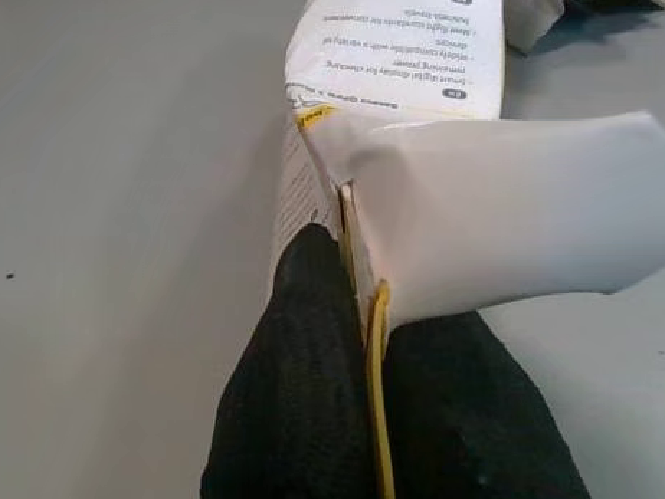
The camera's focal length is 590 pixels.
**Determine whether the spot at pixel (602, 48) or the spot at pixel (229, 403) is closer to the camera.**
The spot at pixel (229, 403).

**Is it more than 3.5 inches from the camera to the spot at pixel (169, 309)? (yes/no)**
Yes.

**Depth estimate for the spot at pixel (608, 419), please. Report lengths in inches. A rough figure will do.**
5 inches.

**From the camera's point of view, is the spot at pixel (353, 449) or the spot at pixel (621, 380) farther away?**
The spot at pixel (621, 380).

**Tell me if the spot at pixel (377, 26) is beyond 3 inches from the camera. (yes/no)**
Yes.

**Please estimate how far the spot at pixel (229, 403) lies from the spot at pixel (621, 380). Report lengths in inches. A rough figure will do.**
4 inches.

